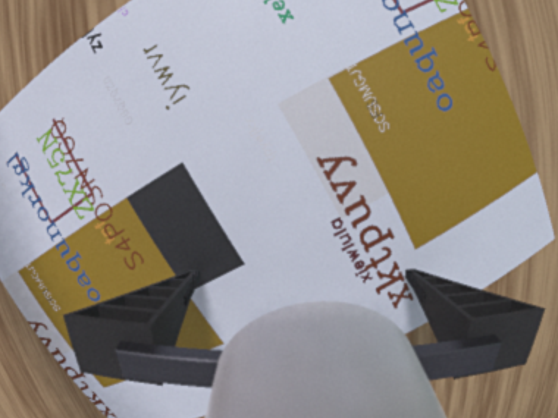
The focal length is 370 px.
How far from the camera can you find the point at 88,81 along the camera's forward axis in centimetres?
14.8

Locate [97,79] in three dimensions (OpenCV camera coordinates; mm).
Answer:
(-85, -59, 148)

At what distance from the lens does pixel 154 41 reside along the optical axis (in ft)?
0.471

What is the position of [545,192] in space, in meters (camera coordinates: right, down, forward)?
(0.140, -0.006, 0.157)

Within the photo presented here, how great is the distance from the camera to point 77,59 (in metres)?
0.145

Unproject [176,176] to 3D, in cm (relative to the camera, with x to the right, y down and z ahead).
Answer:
(-4.6, -1.4, 15.9)

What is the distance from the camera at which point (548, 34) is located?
136 mm

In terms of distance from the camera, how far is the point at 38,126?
15.4cm

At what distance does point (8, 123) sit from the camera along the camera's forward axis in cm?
15.4

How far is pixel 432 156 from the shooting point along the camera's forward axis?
0.505 feet

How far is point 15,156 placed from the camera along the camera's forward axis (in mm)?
158

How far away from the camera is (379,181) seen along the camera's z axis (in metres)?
0.157
